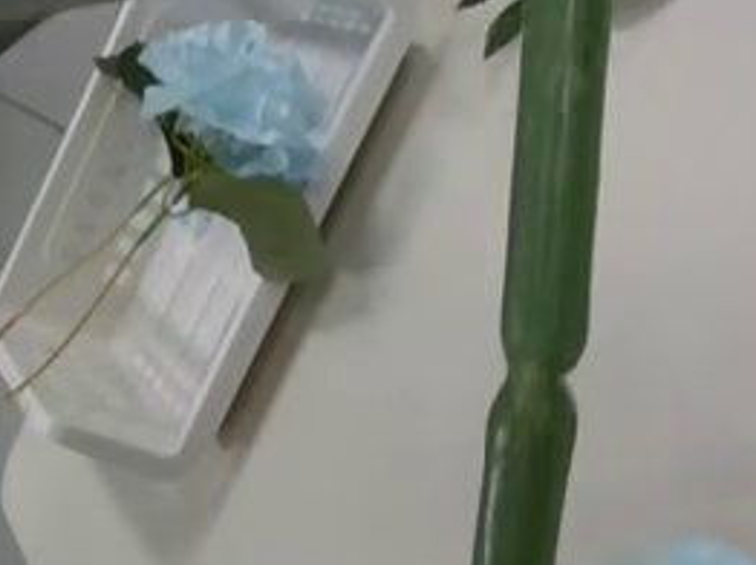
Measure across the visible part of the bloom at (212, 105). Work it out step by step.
Physical span ~ 11.6 cm
Edge pixels: (142, 105), (324, 105)
Apparent span = 324 - 142 = 182 px
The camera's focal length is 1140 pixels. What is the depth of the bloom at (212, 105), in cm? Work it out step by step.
Distance from the camera = focal length * physical span / apparent span = 1140 * 11.6 / 182 = 72.7 cm
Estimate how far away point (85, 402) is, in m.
0.80
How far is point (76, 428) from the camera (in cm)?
73.1
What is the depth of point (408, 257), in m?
0.68
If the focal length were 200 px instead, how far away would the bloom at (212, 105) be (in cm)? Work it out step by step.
Distance from the camera = focal length * physical span / apparent span = 200 * 11.6 / 182 = 12.7 cm
